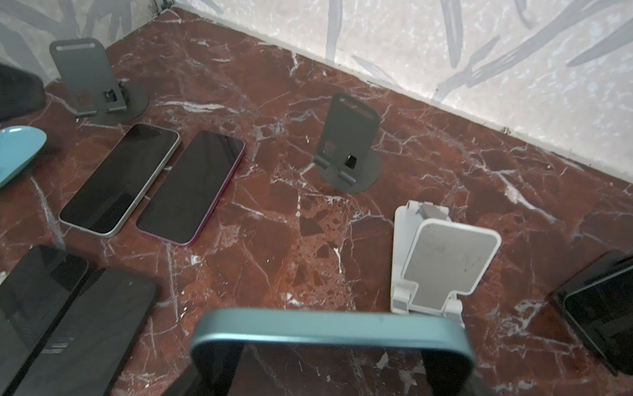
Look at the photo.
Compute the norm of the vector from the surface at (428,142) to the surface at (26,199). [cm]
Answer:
51cm
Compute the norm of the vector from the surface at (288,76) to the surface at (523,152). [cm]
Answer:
37cm
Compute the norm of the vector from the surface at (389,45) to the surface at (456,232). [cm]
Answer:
34cm
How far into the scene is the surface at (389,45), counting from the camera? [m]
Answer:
0.44m
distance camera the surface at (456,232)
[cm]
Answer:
21cm
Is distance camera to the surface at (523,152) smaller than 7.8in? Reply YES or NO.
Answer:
NO
